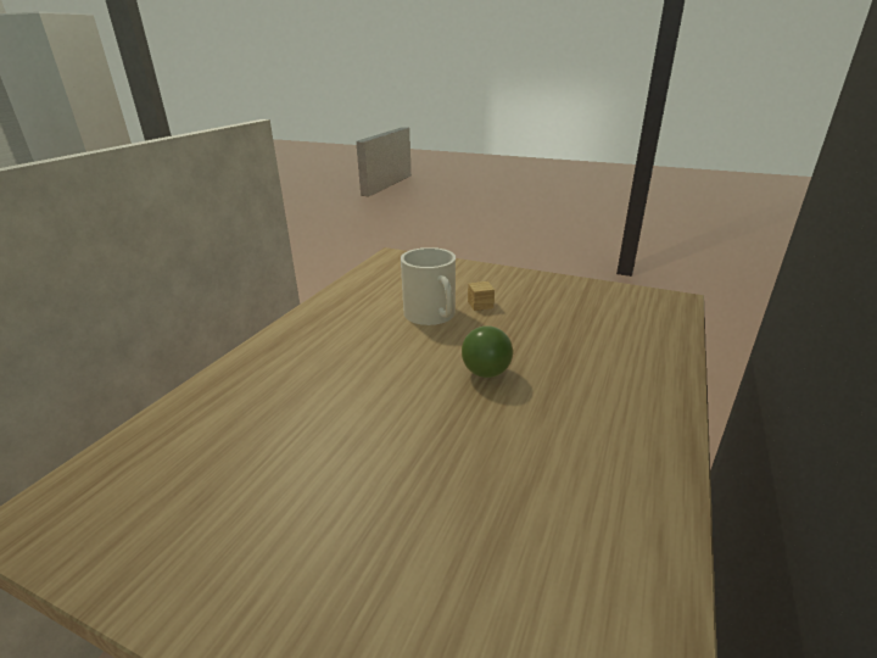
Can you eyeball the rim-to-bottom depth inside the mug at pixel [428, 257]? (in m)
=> Roughly 0.093 m
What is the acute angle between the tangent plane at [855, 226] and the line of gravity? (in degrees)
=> Roughly 0°
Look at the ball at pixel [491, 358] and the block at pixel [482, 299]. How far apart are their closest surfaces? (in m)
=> Roughly 0.150 m
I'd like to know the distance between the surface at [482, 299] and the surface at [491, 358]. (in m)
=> Roughly 0.223 m
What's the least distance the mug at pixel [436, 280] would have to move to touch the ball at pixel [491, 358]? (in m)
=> Roughly 0.085 m
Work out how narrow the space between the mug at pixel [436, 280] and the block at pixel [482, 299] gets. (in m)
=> Roughly 0.030 m
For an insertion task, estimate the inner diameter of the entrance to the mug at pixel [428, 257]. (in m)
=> Roughly 0.078 m
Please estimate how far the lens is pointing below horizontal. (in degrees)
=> Roughly 30°
